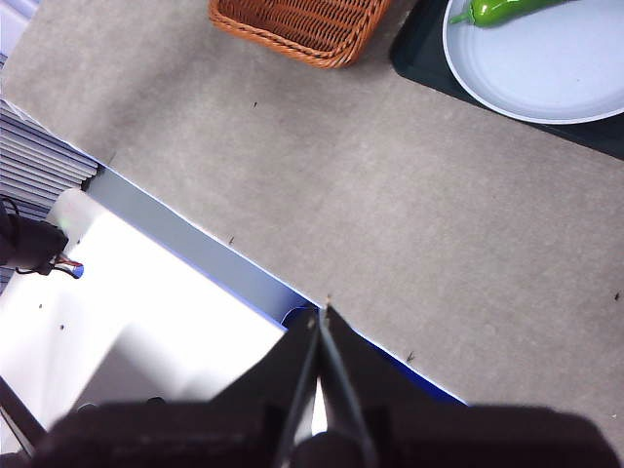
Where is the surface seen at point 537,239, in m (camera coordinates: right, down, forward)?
(0.175, 0.005, 0.355)

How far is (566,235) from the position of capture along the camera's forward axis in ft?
1.139

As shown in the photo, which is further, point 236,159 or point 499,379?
point 236,159

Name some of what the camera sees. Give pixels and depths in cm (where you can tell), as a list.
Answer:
- pepper (502, 11)
- plate (556, 68): 37.3 cm

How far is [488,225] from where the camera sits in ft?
1.218

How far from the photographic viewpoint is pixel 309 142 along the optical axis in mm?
456

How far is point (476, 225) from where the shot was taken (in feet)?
1.230

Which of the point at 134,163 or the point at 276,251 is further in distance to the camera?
the point at 134,163

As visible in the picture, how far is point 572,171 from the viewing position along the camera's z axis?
1.169 feet

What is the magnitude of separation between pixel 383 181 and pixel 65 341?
0.436 metres

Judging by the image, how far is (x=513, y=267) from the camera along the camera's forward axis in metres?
0.356

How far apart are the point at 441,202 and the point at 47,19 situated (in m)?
0.687

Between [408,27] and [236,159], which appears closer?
[408,27]

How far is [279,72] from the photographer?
49.2cm

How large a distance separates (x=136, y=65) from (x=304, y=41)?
9.81 inches

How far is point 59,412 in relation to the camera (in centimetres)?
52.0

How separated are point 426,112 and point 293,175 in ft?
0.471

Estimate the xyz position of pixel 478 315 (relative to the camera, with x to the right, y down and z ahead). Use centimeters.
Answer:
(12.9, 6.7, 35.8)
